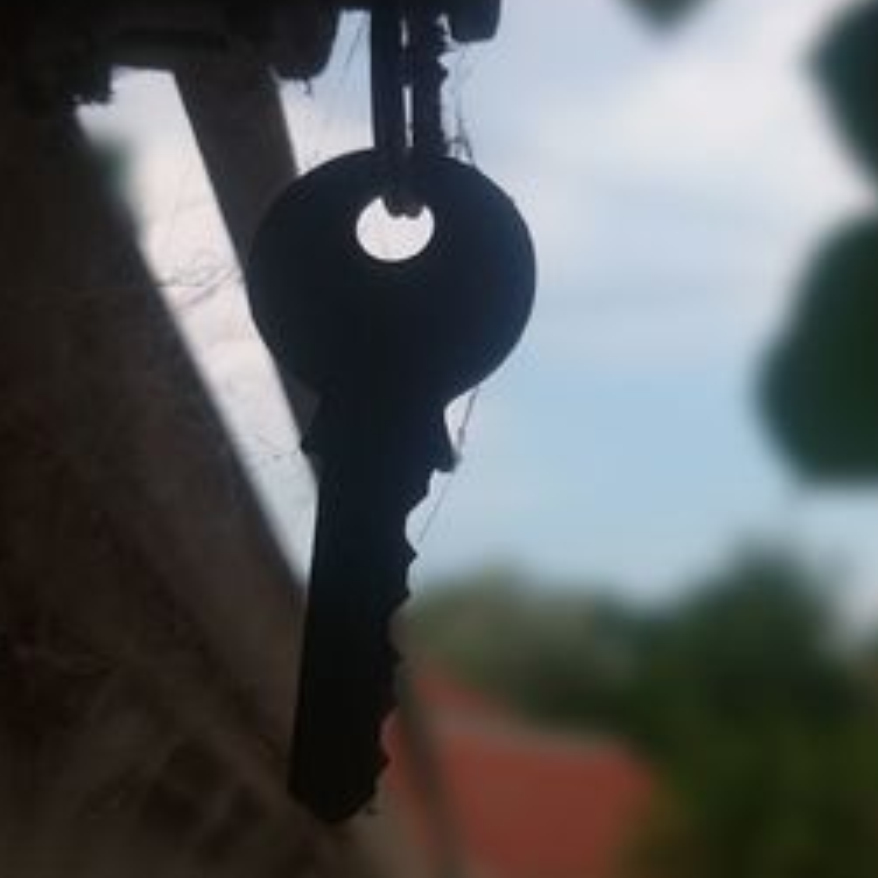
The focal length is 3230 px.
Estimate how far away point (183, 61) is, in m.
0.287
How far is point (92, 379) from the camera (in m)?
0.283
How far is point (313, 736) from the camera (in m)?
0.264
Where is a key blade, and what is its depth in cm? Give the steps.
Location: (355, 617)
Endpoints: (327, 820), (376, 445)
Size in the image = √((376 − 327)² + (820 − 445)²) = 378 px
Real size ≈ 3.1 cm
Distance = focal length × real size / size in the image = 3230 × 3.1 / 378 = 26.5 cm
